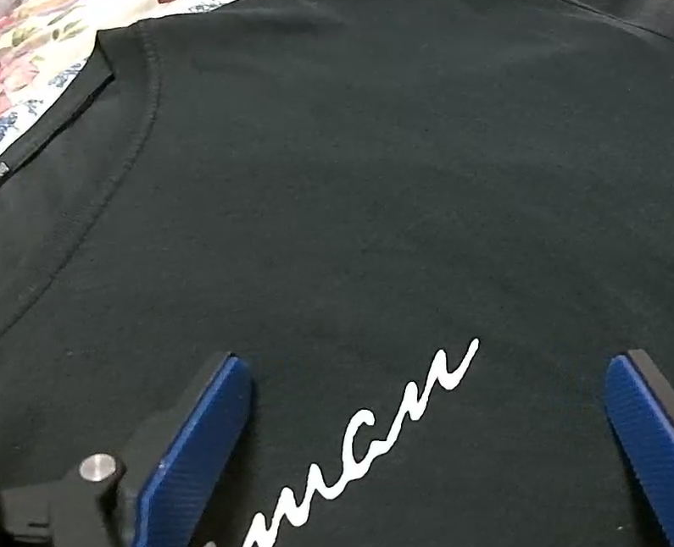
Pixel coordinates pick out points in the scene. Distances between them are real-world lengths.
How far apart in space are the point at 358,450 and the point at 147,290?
0.073 metres

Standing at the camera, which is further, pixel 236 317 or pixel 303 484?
pixel 236 317

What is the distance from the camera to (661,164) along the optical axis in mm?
131

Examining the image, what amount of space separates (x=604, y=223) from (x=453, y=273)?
4.4 centimetres

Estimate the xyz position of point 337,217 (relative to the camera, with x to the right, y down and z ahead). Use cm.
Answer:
(0.0, -1.5, 14.0)

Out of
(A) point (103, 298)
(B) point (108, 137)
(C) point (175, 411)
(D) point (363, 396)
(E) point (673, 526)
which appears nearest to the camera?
(E) point (673, 526)

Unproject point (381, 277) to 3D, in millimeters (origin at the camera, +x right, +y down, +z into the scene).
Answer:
(11, 1, 128)

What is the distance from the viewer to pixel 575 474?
9.9 cm

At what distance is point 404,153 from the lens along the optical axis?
5.84 inches

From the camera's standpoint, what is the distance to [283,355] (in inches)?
4.82

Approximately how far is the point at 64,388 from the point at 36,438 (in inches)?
0.65

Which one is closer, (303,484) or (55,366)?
(303,484)

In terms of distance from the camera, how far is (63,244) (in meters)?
0.158

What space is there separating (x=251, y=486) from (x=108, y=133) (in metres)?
0.146

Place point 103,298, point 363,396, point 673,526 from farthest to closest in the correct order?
point 103,298 → point 363,396 → point 673,526

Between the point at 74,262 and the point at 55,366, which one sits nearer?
the point at 55,366

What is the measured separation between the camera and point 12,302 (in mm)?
147

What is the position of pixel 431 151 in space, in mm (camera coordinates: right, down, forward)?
(27, -36, 147)

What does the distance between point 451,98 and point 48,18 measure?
1.090m

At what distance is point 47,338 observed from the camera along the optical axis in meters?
0.137

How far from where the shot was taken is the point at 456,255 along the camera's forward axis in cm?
12.8

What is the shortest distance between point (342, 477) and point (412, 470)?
0.015 metres

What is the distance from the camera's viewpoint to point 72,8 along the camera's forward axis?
34.99 inches
